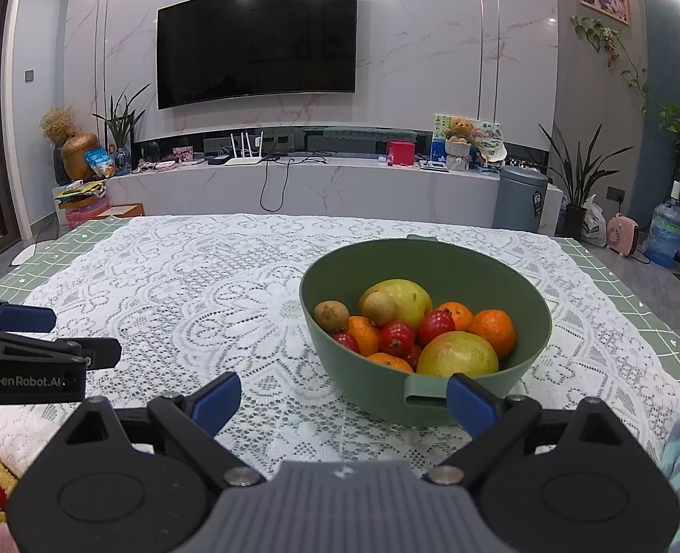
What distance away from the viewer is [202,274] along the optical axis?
1.482 feet

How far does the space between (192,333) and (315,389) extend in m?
0.151

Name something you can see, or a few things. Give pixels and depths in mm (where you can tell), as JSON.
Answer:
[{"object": "white lace cloth", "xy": [188, 279]}, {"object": "dark television", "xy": [258, 43], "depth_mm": 1590}]

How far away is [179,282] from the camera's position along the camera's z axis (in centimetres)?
43.3

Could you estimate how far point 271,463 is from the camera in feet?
0.687

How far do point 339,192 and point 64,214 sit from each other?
6.338 ft

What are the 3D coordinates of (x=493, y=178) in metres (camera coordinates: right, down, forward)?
(0.824, -0.538, 1.697)

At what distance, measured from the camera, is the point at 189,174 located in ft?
5.970

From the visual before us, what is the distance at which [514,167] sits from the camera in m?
1.526

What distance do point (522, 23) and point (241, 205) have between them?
2.004 m

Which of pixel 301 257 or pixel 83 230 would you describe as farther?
pixel 83 230

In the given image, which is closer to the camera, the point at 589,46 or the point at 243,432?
the point at 243,432

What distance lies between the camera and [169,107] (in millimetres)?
1796

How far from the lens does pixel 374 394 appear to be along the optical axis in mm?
206

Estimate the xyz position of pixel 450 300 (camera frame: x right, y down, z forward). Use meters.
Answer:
(0.111, 0.023, 0.336)

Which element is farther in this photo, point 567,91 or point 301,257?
point 567,91

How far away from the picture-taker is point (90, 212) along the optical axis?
5.900 ft

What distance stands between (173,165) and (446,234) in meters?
1.870
